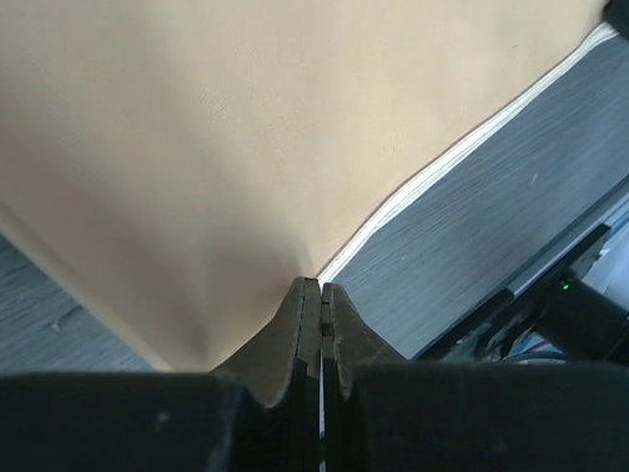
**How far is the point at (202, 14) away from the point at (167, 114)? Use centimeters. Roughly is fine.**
They're about 2 cm apart.

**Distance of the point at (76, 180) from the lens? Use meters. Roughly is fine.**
I'd say 0.10 m.

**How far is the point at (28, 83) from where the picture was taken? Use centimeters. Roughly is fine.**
It's 8 cm away.

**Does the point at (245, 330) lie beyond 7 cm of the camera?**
Yes

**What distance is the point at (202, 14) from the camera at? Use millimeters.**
97 mm from the camera.

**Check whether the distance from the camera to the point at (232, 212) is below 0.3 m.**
Yes

